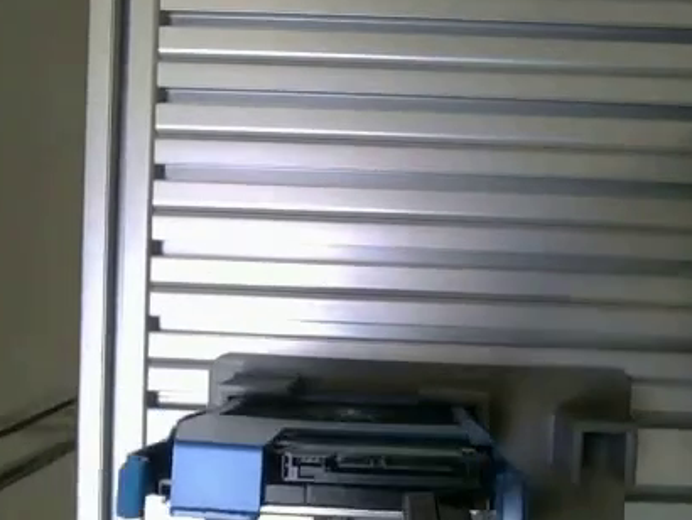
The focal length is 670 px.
Operator: Point (5, 105) further away than the disk @ (331, 465)?
(1) No
(2) Yes
Robot: 2
Operator: Depth reading at point (265, 178)?
(1) 58.7 cm
(2) 96.7 cm
(3) 21.6 cm
(4) 35.6 cm
Robot: 4
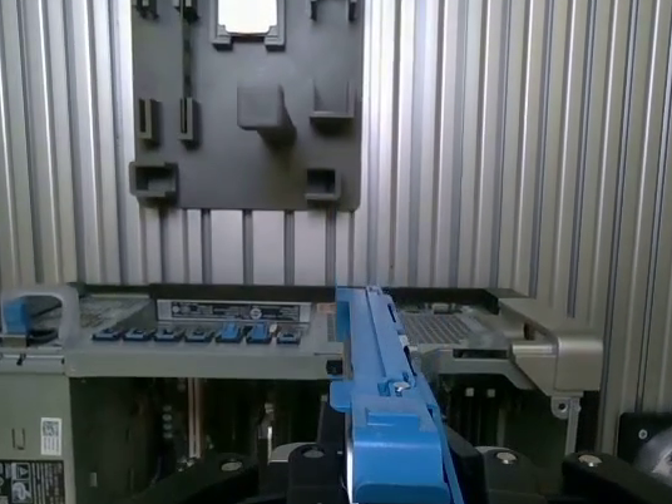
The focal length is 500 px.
Operator: Point (554, 331) further away than the slatted table @ (563, 112)?
(1) No
(2) Yes
Robot: 1
Operator: Depth reading at the disk @ (390, 376)?
(1) 7.7 cm
(2) 15.0 cm
(3) 4.0 cm
(4) 2.0 cm
Robot: 2
